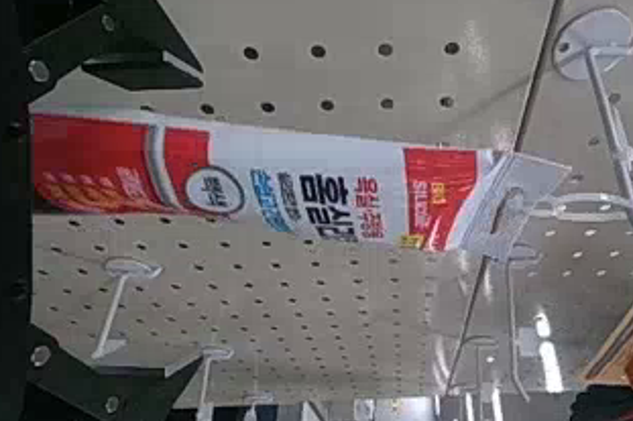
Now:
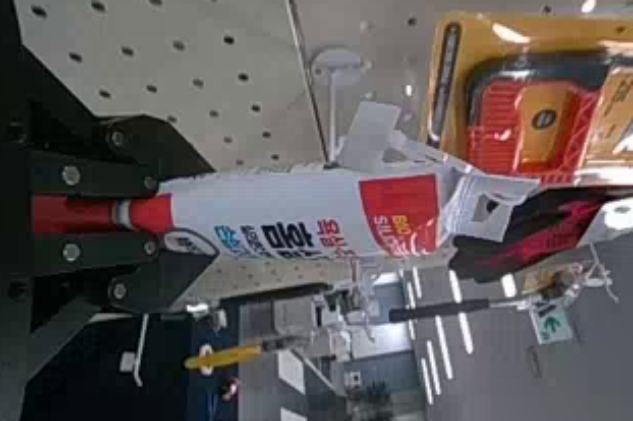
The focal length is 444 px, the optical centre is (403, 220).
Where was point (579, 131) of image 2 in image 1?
out of view
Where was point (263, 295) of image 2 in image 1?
out of view
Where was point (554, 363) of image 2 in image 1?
out of view
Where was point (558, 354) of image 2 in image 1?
out of view
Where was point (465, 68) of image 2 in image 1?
out of view
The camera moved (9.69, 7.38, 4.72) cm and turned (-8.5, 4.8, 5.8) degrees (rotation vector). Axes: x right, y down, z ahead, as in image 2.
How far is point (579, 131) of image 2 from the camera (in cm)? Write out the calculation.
Match in image 1: out of view, so can't triangulate
Depth ≈ 25.4 cm
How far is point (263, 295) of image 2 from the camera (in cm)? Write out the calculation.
Match in image 1: out of view, so can't triangulate
Depth ≈ 39.4 cm
